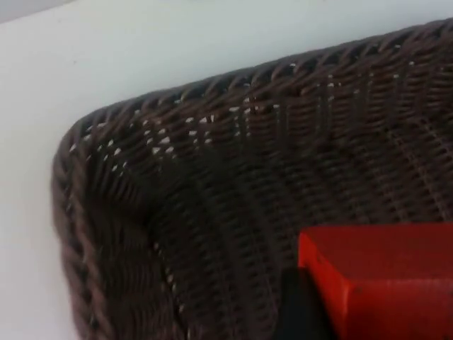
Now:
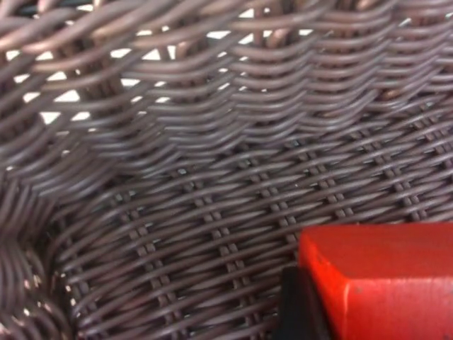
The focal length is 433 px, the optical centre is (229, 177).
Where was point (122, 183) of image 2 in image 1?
[185, 188]
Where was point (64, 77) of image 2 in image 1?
[164, 131]
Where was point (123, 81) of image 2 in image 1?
[189, 132]
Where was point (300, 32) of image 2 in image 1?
[274, 106]
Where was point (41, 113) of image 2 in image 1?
[153, 148]
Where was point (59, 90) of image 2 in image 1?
[161, 137]
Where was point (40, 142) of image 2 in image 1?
[150, 163]
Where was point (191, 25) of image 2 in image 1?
[221, 106]
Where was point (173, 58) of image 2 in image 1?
[212, 121]
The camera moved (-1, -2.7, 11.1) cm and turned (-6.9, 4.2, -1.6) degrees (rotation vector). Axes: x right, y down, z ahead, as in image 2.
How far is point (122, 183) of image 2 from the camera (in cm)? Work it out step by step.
Match in image 1: (185, 188)
Lens distortion: small
Corrected for the turn = (185, 188) rotated by (6.9, -4.2, 1.6) degrees = (153, 134)
Shift in y = 134 − 183 = -49 px
Pixels from centre = 134 − 177 = -43 px
Depth = (focal length × move down − pixels from centre × move ahead) ÷ shift = (433 × (-2.7) − (-43) × 11.1) ÷ (-49) = (-1169.1 − (-477.3)) ÷ (-49) = -691.8 ÷ (-49) = 14.1 cm
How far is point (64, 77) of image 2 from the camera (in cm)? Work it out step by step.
Match in image 1: (164, 131)
Lens distortion: small
Corrected for the turn = (164, 131) rotated by (6.9, -4.2, 1.6) degrees = (131, 74)
Shift in x = 131 − 64 = 67 px
Pixels from centre = 131 − 229 = -98 px
Depth = (focal length × move right − pixels from centre × move ahead) ÷ shift = (433 × (-1) − (-98) × 11.1) ÷ 67 = (-433 − (-1087.8)) ÷ 67 = 654.8 ÷ 67 = 9.8 cm
